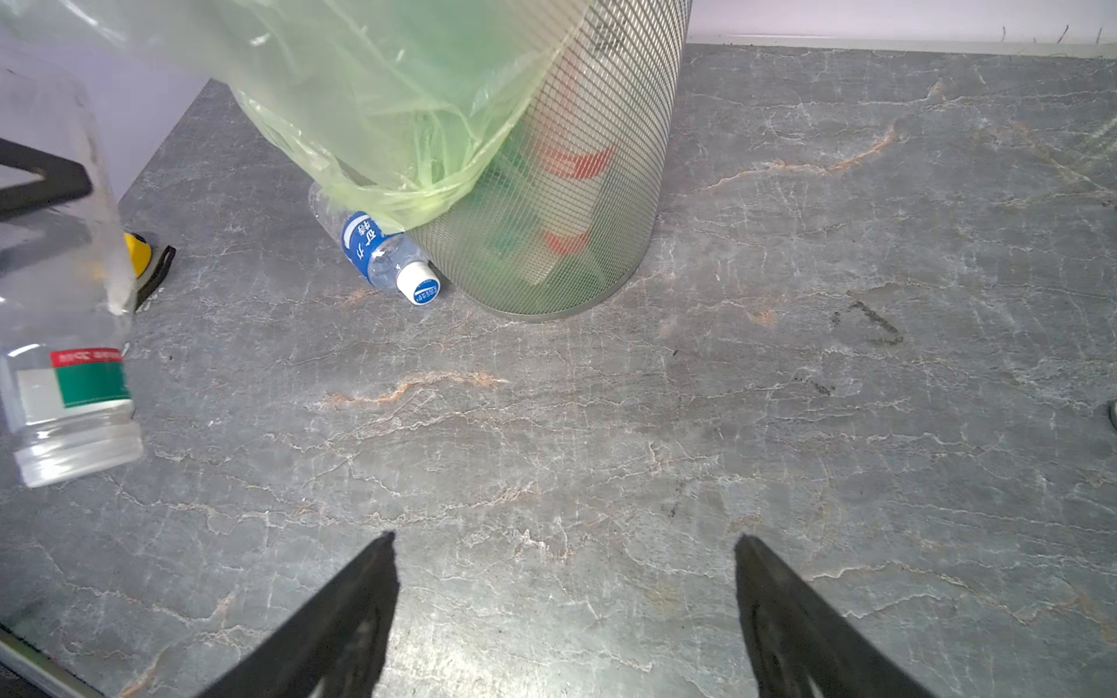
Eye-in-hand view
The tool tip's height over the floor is 21.0 cm.
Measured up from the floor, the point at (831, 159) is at 0.0 cm.
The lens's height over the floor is 31.6 cm.
